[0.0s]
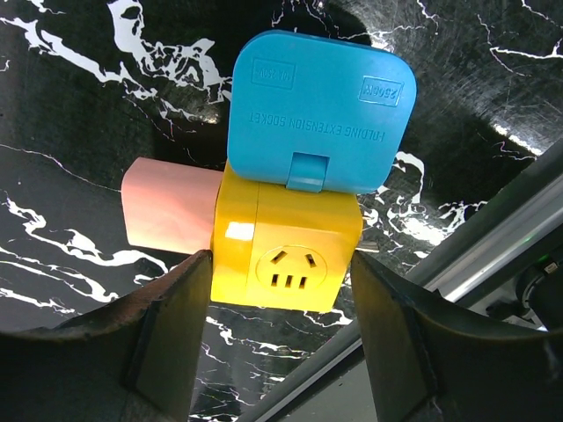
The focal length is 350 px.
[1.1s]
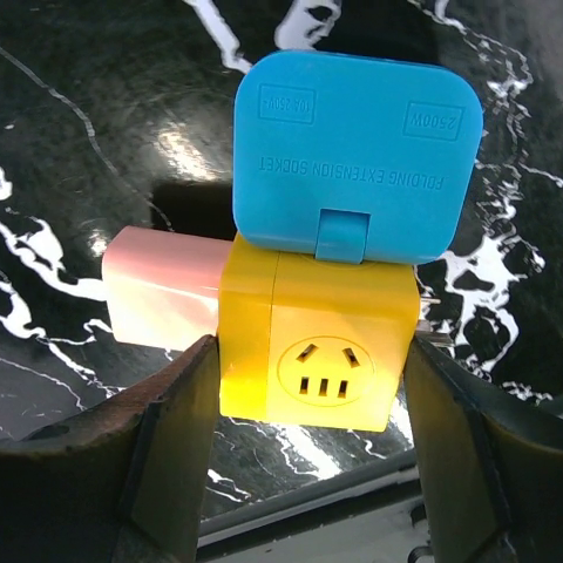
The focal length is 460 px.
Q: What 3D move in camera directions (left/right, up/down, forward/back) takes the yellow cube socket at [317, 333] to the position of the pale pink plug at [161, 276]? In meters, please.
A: left: 0.052 meters, up: 0.017 meters, forward: 0.017 meters
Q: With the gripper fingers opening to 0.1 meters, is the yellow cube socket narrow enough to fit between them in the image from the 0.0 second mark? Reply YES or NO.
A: YES
